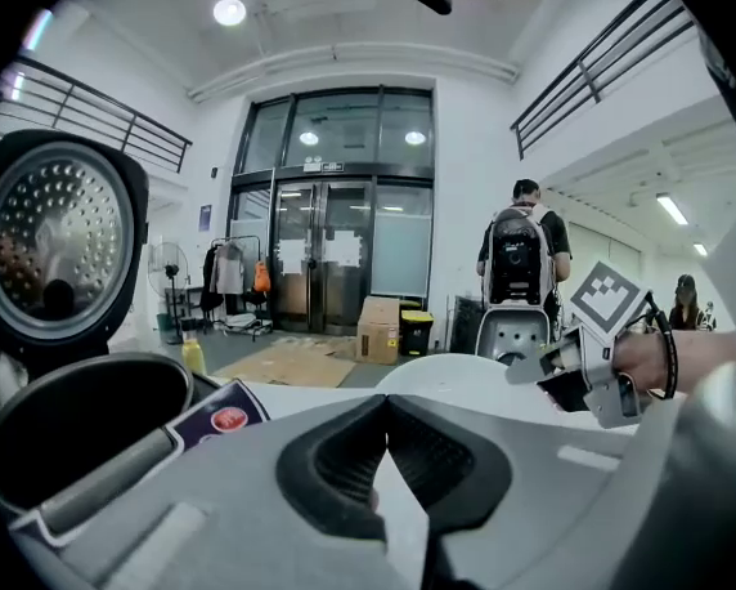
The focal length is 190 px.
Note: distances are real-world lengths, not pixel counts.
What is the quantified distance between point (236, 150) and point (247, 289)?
264.6 centimetres

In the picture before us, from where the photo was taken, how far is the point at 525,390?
0.190 metres

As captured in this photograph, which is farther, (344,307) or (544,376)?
(344,307)

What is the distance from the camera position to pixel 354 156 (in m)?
2.790

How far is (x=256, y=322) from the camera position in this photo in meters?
2.949

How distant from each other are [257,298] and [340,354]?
1.543 metres

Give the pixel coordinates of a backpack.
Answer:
[519,251]

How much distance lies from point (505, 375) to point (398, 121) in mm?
3914

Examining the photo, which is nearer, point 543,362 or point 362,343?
point 543,362

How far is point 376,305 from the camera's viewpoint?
8.353ft

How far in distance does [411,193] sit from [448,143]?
3.186 feet

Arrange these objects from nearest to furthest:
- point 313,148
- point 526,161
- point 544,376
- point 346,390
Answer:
point 544,376, point 346,390, point 526,161, point 313,148

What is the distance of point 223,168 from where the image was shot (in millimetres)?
2654

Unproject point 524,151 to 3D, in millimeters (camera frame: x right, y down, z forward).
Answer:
(2287, -2194, 2005)

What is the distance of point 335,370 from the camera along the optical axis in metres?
1.985

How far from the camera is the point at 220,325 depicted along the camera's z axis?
9.612ft

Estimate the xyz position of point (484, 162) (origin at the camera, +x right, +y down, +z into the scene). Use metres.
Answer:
(1.698, -1.998, 2.298)

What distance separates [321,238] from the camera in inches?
116.09
